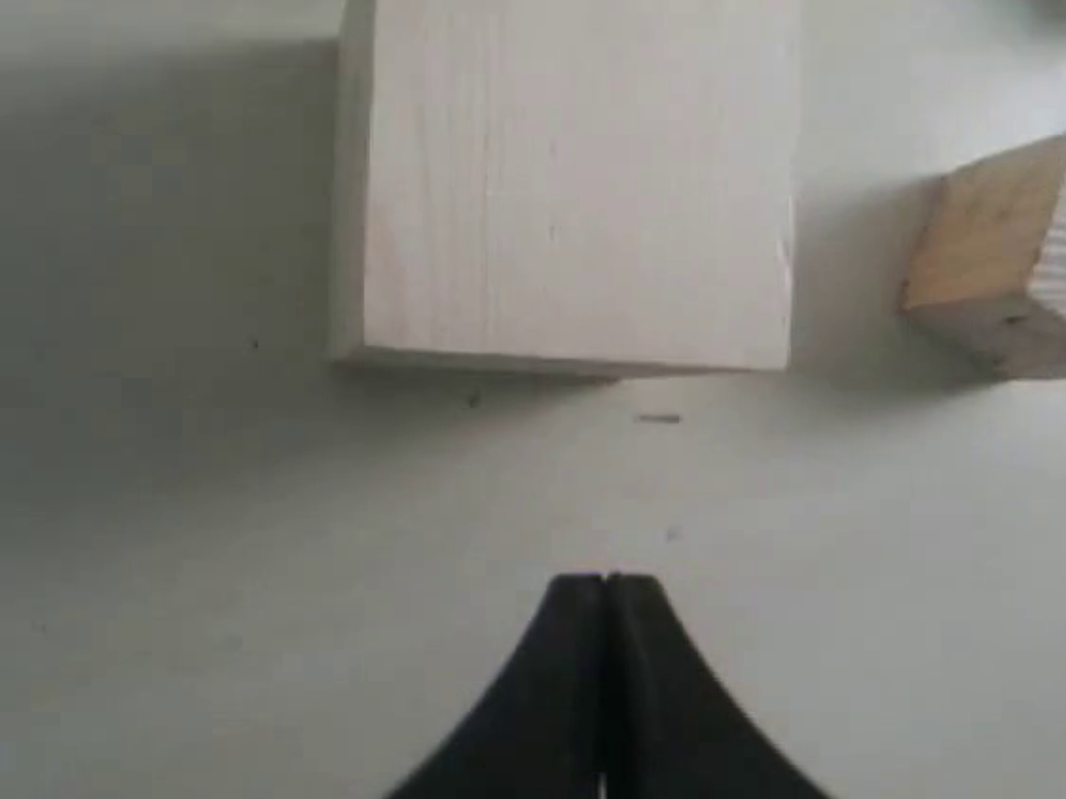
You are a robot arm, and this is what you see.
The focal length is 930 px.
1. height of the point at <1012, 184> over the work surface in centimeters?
3.0cm
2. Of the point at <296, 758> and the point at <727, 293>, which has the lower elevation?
the point at <296, 758>
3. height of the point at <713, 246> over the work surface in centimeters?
9.1cm
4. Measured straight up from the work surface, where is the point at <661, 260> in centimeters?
9.1cm
